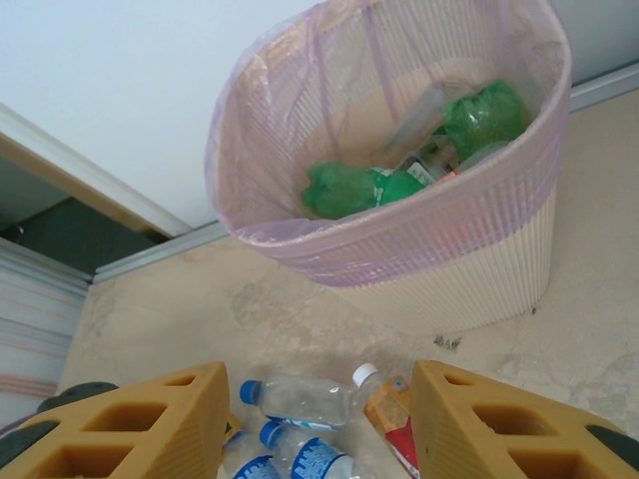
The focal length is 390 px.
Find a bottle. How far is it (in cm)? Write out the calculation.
Pixel: (301, 401)
Edge pixels: (292, 424), (298, 376)
Size in the image = √((298 - 292)² + (424 - 376)²) = 48 px
Real size ≈ 5.4 cm
Depth = focal length × real size / size in the image = 390 × 5.4 / 48 = 43.9 cm
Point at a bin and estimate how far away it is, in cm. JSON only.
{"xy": [449, 258], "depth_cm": 27.7}
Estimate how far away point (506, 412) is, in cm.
7.1
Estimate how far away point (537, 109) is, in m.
0.295
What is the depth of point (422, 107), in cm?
42.3
